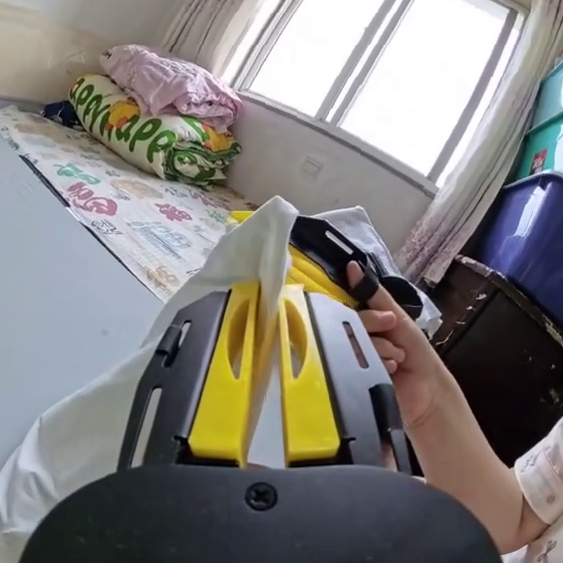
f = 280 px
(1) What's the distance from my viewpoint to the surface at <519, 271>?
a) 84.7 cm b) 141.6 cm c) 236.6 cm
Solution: a) 84.7 cm
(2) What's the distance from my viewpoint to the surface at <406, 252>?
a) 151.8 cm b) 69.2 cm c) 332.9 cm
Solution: a) 151.8 cm
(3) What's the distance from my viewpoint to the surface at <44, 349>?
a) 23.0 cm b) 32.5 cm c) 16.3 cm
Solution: b) 32.5 cm
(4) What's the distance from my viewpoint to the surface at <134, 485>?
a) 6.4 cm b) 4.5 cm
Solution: b) 4.5 cm
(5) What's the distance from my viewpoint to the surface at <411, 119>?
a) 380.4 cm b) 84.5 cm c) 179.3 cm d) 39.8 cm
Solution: c) 179.3 cm
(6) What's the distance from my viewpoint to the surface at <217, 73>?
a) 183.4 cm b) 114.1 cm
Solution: a) 183.4 cm
